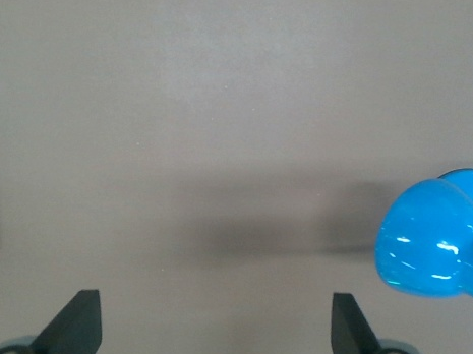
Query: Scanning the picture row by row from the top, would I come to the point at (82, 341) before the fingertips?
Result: No.
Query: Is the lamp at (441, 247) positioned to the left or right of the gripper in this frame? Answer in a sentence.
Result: From the hand's current position, the lamp at (441, 247) is to the right.
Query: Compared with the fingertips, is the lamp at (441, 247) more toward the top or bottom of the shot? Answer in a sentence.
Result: The lamp at (441, 247) is closer to the top edge than the fingertips.
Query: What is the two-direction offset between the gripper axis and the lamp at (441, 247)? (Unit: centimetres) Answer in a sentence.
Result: The alignment correction needed for the lamp at (441, 247) in gripper coordinates is 17.8 cm to the right and 3.6 cm down.
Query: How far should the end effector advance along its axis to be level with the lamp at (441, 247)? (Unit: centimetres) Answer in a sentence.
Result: Moving straight along its axis, the tool tip reaches the level of the lamp at (441, 247) after 16.4 cm.
